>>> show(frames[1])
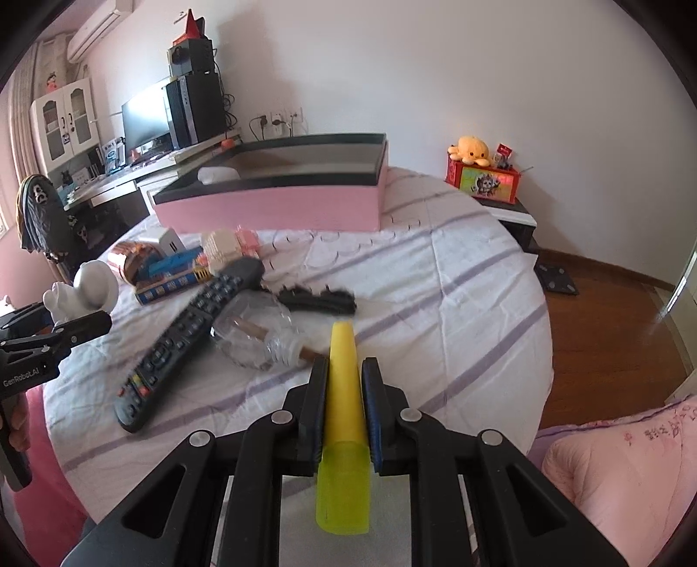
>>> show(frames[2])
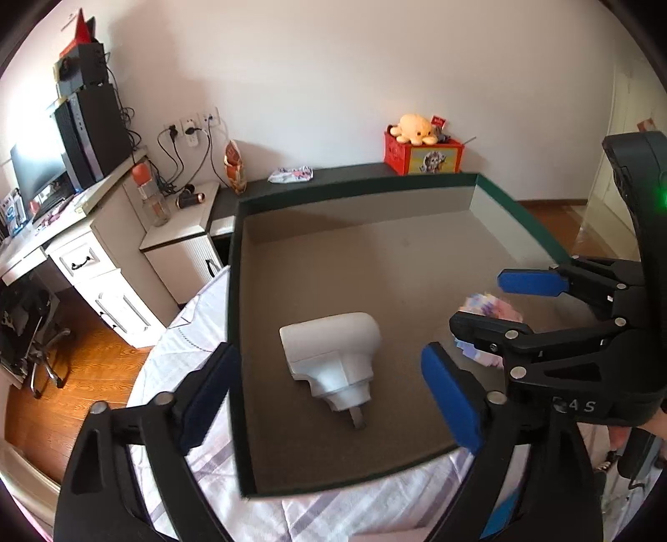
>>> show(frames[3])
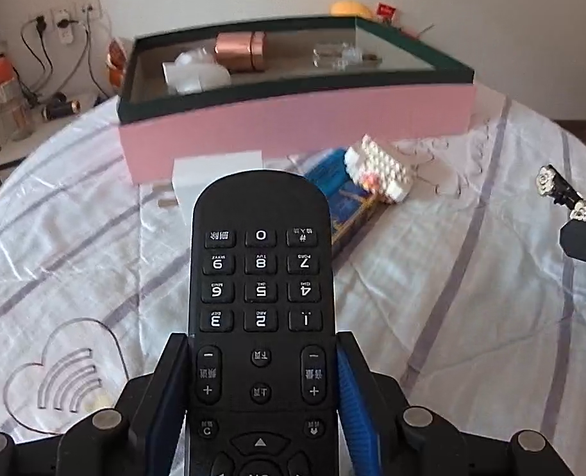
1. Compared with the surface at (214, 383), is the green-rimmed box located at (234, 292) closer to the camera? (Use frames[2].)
no
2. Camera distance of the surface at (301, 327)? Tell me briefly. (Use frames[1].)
The depth of the surface at (301, 327) is 165 mm.
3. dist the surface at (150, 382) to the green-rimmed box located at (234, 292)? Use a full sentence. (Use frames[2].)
Between the surface at (150, 382) and the green-rimmed box located at (234, 292), the distance is 114 mm.
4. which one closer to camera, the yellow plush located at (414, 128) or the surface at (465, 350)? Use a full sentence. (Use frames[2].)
Of the yellow plush located at (414, 128) and the surface at (465, 350), the shallower in depth is the surface at (465, 350).
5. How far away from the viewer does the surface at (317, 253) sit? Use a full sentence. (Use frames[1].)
The range from the camera to the surface at (317, 253) is 225 mm.
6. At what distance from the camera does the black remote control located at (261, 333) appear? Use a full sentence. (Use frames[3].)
Seen from the camera, the black remote control located at (261, 333) lies at a depth of 109 mm.
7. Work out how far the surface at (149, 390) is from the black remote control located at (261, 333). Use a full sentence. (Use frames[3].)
The real-world distance between the surface at (149, 390) and the black remote control located at (261, 333) is approximately 36 mm.
